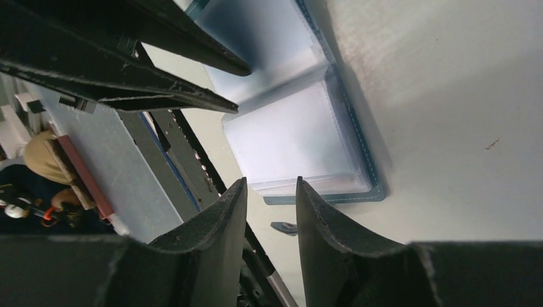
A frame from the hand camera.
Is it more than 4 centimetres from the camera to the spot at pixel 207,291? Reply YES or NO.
YES
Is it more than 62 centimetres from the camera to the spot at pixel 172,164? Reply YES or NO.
NO
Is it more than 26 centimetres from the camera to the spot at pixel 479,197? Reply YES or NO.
NO
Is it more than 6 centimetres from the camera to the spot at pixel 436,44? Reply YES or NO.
YES
